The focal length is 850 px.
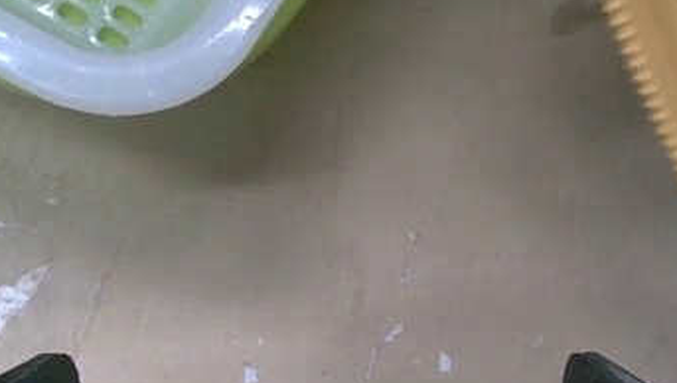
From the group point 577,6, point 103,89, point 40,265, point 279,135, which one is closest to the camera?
point 103,89

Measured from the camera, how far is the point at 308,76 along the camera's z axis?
322 millimetres

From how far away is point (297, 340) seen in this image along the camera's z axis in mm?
301

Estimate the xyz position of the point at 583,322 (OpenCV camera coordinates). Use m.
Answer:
(0.094, 0.051, 0.323)

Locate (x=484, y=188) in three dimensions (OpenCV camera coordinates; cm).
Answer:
(5.6, -0.1, 32.7)

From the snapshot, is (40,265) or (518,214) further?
(518,214)

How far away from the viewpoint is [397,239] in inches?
12.42

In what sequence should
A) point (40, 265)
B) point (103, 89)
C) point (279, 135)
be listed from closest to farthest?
point (103, 89), point (40, 265), point (279, 135)

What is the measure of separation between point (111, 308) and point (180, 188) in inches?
1.90

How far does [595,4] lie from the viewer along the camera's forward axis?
353mm

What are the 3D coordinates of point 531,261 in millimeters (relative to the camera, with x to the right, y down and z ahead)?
(74, 27, 324)

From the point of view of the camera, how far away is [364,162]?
319 millimetres

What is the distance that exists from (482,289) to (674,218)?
8.9 centimetres

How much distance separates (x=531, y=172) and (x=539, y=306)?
5.2cm

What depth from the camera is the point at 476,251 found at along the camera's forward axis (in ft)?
1.052

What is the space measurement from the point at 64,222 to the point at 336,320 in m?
0.101

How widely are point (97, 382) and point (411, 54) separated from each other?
0.167m

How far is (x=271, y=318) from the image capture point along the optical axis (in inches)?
11.84

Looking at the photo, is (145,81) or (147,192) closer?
(145,81)

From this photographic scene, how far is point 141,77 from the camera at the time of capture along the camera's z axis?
200 millimetres

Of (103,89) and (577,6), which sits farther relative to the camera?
(577,6)

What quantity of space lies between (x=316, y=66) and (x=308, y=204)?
0.175 feet

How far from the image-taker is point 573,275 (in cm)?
32.6
